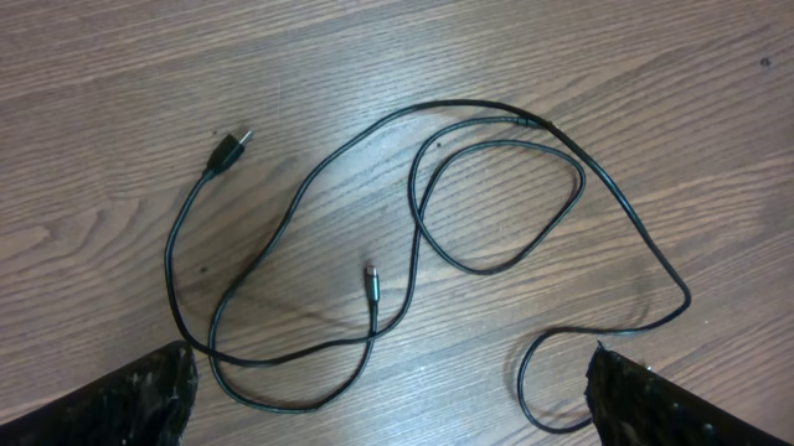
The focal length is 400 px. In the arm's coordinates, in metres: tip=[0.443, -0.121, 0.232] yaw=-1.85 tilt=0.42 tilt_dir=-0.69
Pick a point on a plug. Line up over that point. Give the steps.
Plug: pixel (226, 151)
Where the gripper would land: (347, 243)
Offset right in the image ~ -0.089 m
Offset up in the image ~ 0.071 m
Image right, in the arm's axes = (cos(yaw), sin(yaw)) = (cos(-1.85), sin(-1.85)) = (-0.276, -0.961)
Image up, in the arm's axes = (-sin(yaw), cos(yaw)) = (0.961, -0.276)
Move = offset right * image right + offset up * image up = -0.089 * (-0.276, -0.961) + 0.071 * (0.961, -0.276) = (0.093, 0.066) m
New position = tip + move = (0.443, -0.121) + (0.093, 0.066) = (0.536, -0.055) m
Distance to move = sqrt(0.093**2 + 0.066**2) = 0.114 m
Lined up before moving (within 0.02 m)? 0.114 >= 0.02, so no
